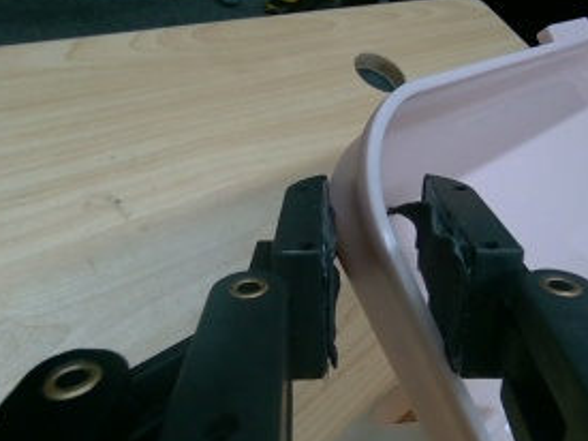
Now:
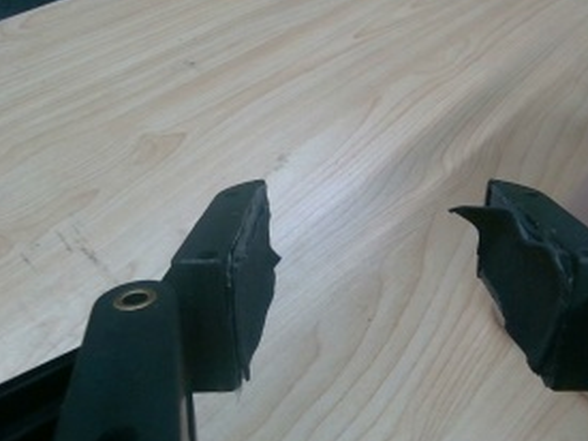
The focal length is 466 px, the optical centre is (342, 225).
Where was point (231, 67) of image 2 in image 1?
[172, 219]
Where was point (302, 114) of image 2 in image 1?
hidden
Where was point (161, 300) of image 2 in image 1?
on the gripper
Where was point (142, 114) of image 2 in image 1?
[12, 279]
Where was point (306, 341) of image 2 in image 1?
out of view
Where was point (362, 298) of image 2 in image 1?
out of view
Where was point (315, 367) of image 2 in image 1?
out of view
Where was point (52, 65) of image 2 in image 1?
out of view
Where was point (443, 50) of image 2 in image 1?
hidden
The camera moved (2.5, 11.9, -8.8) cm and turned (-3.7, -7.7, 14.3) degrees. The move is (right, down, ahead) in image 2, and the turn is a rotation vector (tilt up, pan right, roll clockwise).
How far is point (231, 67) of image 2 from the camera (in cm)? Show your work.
Same point in image 1: (172, 219)
Lens distortion: small
Corrected for the turn = (172, 219) rotated by (3.7, 7.7, -14.3) degrees = (239, 223)
Shift in y = 223 - 67 = 156 px
Pixels from centre = 223 - 225 = -2 px
Depth = (focal length * move down - pixels from centre * move ahead) / shift = (466 * 11.9 - (-2) * (-8.8)) / 156 = (5545.4 - 17.6) / 156 = 5527.8 / 156 = 35.4 cm
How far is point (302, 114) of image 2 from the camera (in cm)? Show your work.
Same point in image 1: hidden, so can't triangulate
Depth by eye ~ 33.6 cm
